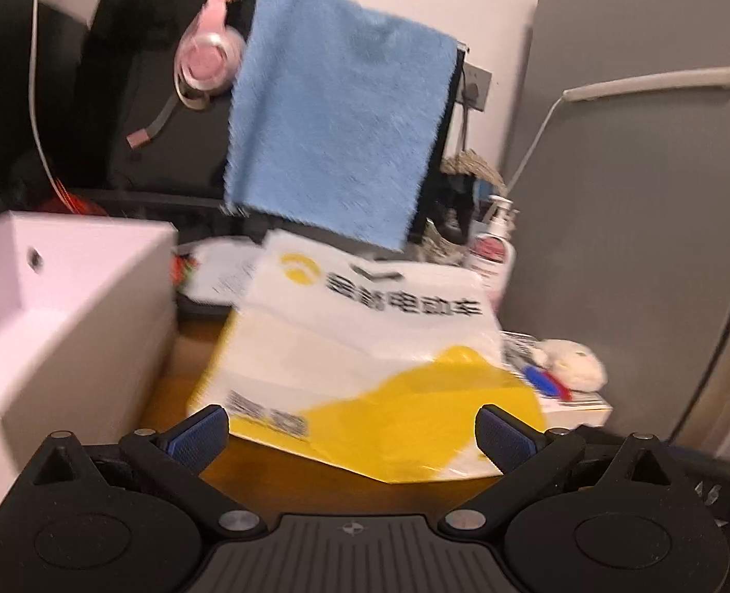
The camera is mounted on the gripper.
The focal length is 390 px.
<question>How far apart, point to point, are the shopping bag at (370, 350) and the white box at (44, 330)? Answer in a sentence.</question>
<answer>The shopping bag at (370, 350) and the white box at (44, 330) are 13.7 inches apart.</answer>
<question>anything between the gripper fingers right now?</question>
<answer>No, the fingers are open and not holding anything.</answer>
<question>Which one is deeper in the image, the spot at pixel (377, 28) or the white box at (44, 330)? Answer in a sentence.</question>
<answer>For the white box at (44, 330) versus the spot at pixel (377, 28), the deeper object is the spot at pixel (377, 28).</answer>
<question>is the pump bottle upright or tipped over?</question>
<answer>upright</answer>
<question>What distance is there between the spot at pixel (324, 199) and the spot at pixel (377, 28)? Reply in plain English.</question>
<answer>Straight-line distance, the spot at pixel (324, 199) to the spot at pixel (377, 28): 11.1 inches.</answer>
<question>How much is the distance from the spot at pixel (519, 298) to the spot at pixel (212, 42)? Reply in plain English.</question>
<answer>Straight-line distance, the spot at pixel (519, 298) to the spot at pixel (212, 42): 23.0 inches.</answer>
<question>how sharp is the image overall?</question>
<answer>a bit soft and blurry</answer>
